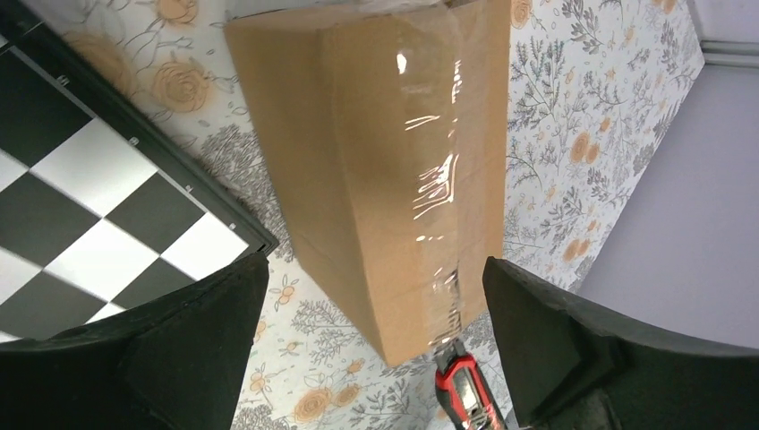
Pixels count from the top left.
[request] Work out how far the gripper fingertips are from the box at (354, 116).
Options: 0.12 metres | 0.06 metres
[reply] 0.06 metres
